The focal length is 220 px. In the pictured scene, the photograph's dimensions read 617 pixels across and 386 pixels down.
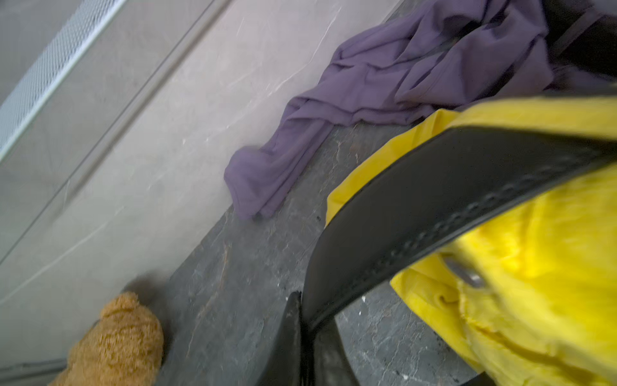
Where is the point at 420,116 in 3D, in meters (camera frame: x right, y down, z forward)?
(0.162, -0.091, 0.312)

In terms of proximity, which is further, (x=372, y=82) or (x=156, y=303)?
(x=156, y=303)

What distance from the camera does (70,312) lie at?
38.7cm

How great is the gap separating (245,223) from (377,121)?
288mm

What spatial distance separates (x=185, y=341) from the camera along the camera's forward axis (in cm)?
37.2

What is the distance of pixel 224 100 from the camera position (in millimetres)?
358

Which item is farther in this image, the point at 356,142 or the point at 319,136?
the point at 319,136

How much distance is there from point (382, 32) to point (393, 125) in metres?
0.17

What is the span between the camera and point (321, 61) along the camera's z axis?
0.43m

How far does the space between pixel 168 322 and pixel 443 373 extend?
0.45 meters

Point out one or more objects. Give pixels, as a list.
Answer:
- black belt (433, 187)

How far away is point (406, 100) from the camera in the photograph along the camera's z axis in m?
0.31

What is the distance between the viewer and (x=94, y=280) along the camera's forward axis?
1.255 ft

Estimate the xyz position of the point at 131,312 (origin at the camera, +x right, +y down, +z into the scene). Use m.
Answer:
(-0.299, 0.204, 0.366)

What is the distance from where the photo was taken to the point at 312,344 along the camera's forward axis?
0.07 m

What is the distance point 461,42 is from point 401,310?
0.32 m

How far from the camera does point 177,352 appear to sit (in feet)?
1.22
